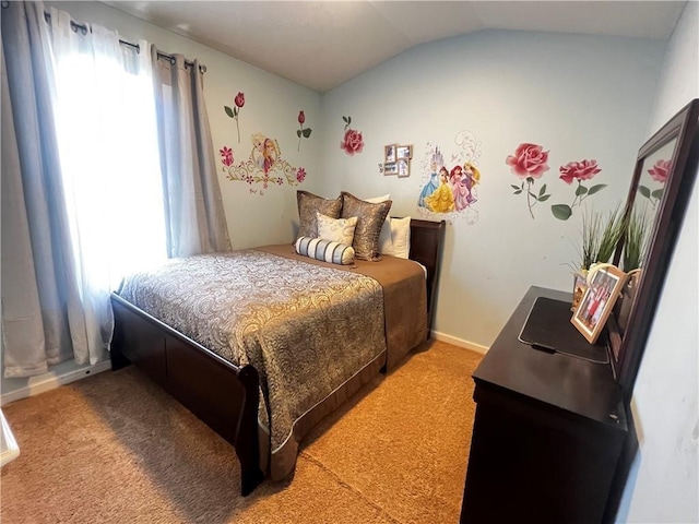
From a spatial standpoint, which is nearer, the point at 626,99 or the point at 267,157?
the point at 626,99

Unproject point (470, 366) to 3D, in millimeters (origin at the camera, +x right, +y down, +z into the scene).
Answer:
(922, 797, 2416)

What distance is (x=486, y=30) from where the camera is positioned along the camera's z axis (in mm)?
2242

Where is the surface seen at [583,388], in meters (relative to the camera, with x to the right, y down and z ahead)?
(0.67, 0.36, 0.91)

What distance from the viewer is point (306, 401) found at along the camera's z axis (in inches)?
59.7

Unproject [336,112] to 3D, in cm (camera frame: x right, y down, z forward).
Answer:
(-13, -151, 321)

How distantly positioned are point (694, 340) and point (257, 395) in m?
1.27

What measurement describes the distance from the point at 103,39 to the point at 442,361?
3071mm

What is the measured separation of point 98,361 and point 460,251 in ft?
8.97

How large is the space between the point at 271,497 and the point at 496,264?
6.83ft

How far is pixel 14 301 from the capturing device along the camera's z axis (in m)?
1.69

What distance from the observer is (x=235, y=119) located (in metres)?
2.64

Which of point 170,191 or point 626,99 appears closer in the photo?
point 626,99

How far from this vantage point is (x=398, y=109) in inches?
109

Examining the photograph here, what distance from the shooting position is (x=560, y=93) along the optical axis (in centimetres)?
205

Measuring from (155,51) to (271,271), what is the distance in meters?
1.63

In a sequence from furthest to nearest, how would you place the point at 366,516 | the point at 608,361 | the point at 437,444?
the point at 437,444, the point at 366,516, the point at 608,361

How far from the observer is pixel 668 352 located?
677 millimetres

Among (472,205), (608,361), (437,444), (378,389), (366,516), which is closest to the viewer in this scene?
(608,361)

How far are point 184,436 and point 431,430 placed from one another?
1322 millimetres

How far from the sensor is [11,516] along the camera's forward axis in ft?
4.00

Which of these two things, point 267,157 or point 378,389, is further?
point 267,157

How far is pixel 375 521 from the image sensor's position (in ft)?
4.14
